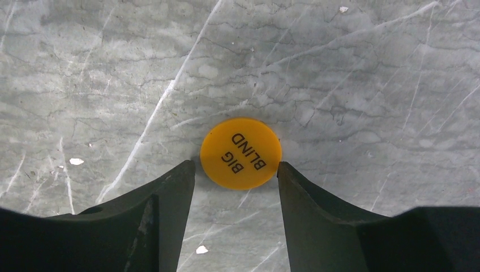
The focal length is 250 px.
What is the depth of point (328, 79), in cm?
13.4
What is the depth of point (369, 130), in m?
0.149
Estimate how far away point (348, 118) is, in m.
0.145
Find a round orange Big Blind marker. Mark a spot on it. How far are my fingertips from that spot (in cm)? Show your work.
Where the fingertips would meet: pixel (234, 165), depth ≈ 14.9 cm
Round orange Big Blind marker: pixel (240, 150), depth ≈ 14.6 cm
Forward = object depth - fingertip depth = 14.6 - 14.9 = -0.3 cm
Right of the fingertips ≈ 0.4 cm
Down from the fingertips ≈ -0.9 cm
Straight-line distance = sqrt(forward^2 + right^2 + down^2) = sqrt((-0.3)^2 + 0.4^2 + (-0.9)^2) = 1.0 cm
